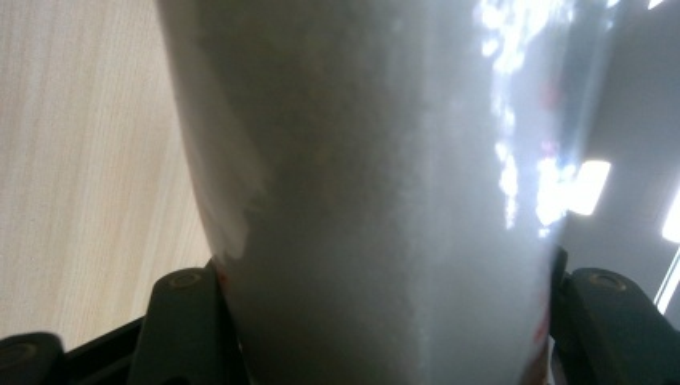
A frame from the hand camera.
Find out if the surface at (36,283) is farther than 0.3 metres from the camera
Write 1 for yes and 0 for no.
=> 0
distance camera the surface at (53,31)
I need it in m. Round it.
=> 0.14 metres
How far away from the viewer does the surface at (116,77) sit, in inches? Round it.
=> 7 inches
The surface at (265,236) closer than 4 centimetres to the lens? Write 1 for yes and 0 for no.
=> 0
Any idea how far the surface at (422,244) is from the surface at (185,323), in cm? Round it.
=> 4 centimetres
